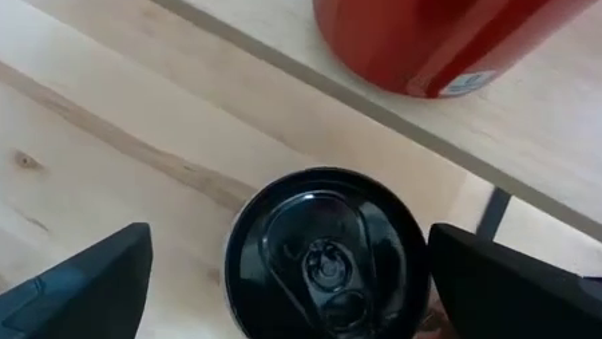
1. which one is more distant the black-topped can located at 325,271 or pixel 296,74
pixel 296,74
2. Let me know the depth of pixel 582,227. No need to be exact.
0.14m
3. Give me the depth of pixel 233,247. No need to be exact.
0.12m
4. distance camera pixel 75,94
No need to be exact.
0.27m
